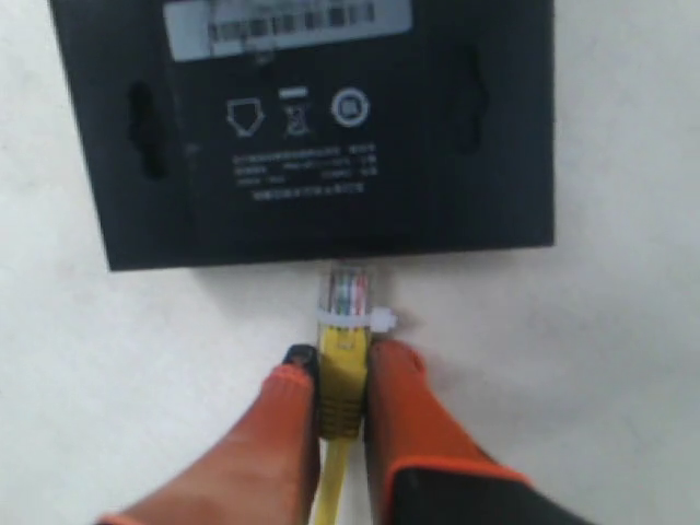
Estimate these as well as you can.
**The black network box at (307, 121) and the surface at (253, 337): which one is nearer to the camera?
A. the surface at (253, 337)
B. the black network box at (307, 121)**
B.

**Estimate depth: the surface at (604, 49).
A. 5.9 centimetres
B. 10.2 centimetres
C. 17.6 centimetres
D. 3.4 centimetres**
B.

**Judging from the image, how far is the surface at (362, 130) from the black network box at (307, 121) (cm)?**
0.9 centimetres.

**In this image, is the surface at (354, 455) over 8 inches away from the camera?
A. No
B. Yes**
A.

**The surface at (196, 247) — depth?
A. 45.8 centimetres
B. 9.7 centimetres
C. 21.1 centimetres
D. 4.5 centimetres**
B.

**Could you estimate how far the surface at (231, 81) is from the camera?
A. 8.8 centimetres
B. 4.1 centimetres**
A.

